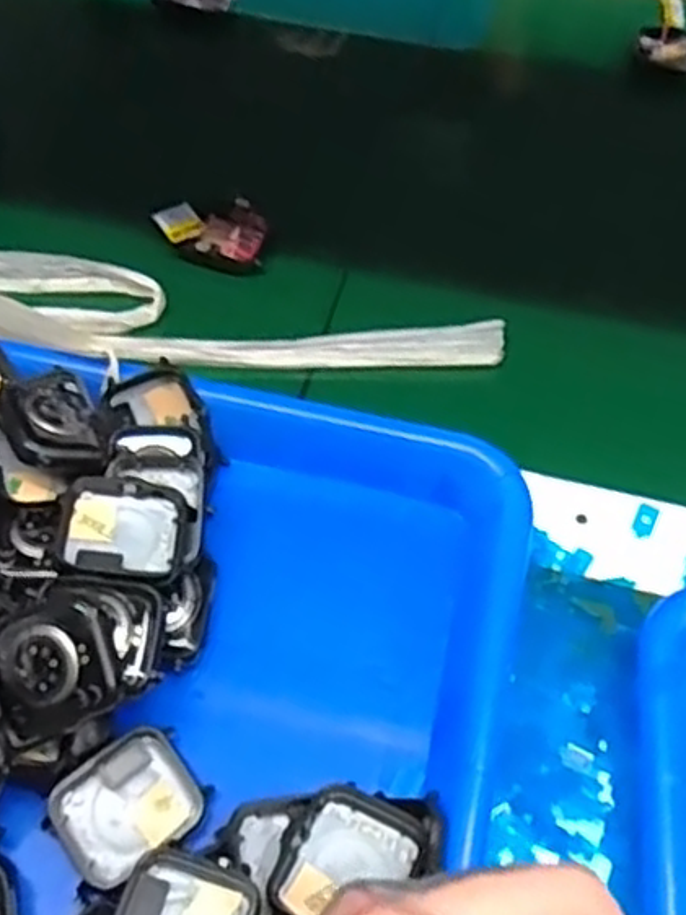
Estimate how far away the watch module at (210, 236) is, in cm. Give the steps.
Edge pixels: (157, 230), (266, 220)
Physical size ≈ 5.4 cm
Size in pixels = √((266 - 157)² + (230 - 220)²) = 109 px
Focal length ≈ 970 px
Depth = focal length × physical size / size in pixels = 970 × 5.4 / 109 = 48.1 cm
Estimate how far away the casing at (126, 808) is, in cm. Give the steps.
Edge pixels: (64, 851), (184, 760)
Physical size ≈ 4.8 cm
Size in pixels = √((184 - 64)² + (851 - 760)²) = 151 px
Depth = focal length × physical size / size in pixels = 970 × 4.8 / 151 = 30.8 cm
